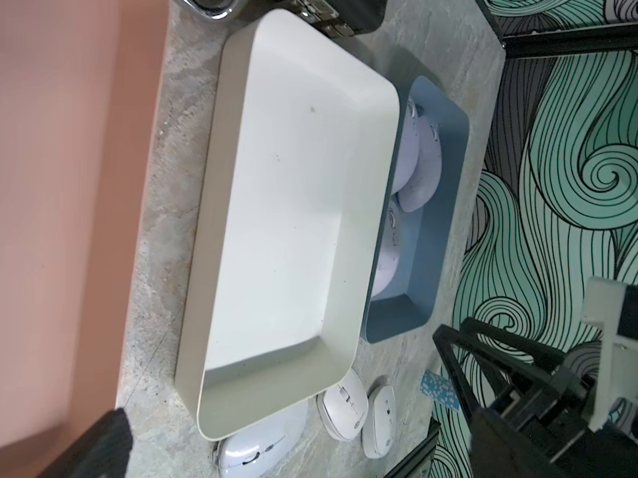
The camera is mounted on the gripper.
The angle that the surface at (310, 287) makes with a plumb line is 90 deg.
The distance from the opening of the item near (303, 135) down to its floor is 1.4 inches.
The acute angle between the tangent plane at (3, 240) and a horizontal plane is 0 deg.
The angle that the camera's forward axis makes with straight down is 53 deg.
